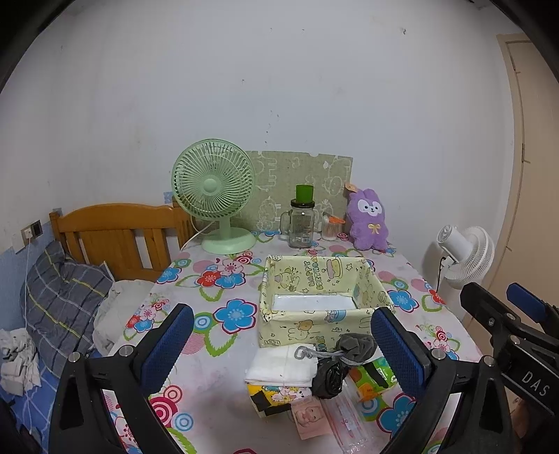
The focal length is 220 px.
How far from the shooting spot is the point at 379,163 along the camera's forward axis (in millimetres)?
687

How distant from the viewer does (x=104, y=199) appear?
684 millimetres

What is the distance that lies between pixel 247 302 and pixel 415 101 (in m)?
0.905

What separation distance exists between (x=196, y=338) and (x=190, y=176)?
369mm

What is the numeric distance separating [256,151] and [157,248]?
1.759ft

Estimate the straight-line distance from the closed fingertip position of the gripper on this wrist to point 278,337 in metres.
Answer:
0.184

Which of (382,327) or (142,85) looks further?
(142,85)

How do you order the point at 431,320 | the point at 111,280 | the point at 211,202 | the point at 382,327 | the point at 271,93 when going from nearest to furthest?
the point at 382,327
the point at 431,320
the point at 211,202
the point at 271,93
the point at 111,280

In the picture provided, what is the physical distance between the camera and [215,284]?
0.477 m

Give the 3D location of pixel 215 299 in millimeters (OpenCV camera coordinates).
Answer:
(-139, 116, 429)

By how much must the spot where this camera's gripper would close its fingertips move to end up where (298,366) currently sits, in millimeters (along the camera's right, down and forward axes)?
(21, 122, 113)

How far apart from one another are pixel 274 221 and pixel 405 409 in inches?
27.00

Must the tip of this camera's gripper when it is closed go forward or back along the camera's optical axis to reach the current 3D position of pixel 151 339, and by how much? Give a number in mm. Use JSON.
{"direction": "back", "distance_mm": 58}

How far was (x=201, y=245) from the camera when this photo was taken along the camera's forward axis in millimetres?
657

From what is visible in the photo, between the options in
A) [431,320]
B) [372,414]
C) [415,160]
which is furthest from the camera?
[415,160]

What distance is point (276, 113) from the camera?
61.2 cm

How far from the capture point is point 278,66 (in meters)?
0.535

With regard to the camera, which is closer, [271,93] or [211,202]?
[211,202]

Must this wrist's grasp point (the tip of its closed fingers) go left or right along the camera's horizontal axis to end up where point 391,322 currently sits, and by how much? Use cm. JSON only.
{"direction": "right", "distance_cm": 5.4}

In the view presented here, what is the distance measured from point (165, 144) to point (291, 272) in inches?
25.09

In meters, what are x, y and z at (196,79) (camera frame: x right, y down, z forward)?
(-0.293, -0.568, 0.534)

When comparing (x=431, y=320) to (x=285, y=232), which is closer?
(x=431, y=320)

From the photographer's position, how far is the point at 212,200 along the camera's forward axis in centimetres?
50.2

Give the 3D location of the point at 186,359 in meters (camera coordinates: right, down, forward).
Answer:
(-0.153, 0.185, 0.285)

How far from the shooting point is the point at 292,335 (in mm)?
285

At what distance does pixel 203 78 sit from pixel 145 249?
70.9 centimetres

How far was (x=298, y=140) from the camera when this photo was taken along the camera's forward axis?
65.5 cm
